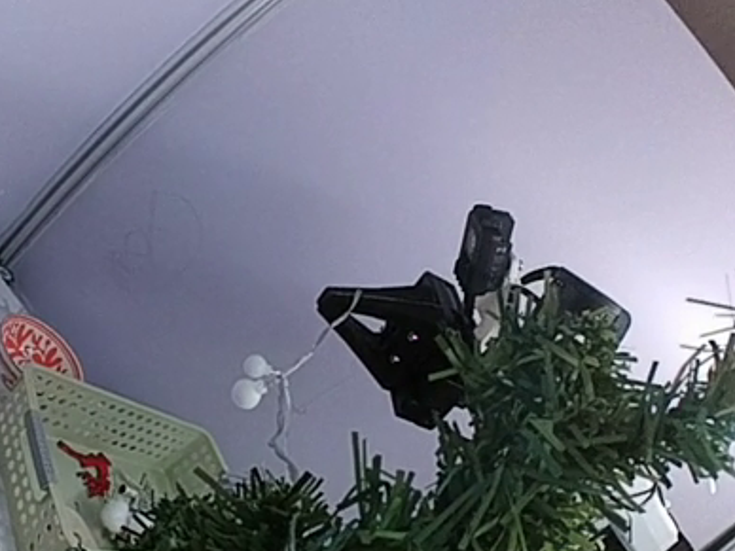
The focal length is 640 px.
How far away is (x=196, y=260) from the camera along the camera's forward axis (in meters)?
0.829

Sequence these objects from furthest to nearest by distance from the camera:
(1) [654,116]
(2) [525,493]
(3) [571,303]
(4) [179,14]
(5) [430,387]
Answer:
(1) [654,116] > (4) [179,14] > (3) [571,303] > (5) [430,387] > (2) [525,493]

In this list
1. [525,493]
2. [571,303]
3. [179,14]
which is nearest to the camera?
[525,493]

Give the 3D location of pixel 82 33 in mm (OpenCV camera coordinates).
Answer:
(-292, -262, 595)

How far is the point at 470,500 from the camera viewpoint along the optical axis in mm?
139

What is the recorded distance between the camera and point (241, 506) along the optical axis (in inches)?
6.10

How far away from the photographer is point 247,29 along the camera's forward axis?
811 mm

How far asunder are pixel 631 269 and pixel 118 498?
2.246 feet

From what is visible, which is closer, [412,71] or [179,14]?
[179,14]

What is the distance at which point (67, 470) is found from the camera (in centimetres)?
60.1

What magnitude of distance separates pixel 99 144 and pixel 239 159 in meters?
0.194

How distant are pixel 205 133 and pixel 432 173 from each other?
302 mm

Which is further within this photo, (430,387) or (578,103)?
(578,103)

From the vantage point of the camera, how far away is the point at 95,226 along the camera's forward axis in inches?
32.75

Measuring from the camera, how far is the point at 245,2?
78.6 centimetres

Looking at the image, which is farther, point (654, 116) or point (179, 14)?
point (654, 116)

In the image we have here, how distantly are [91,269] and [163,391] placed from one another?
0.199 m

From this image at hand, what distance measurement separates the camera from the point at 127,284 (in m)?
0.835

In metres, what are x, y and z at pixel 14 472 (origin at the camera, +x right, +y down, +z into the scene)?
(-0.320, 0.172, 0.497)

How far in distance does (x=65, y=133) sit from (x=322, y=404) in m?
0.489

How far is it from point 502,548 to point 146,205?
78.2 cm

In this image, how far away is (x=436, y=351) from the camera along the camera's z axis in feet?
1.375

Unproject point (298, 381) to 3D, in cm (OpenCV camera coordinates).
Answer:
(-9.1, 14.0, 83.4)
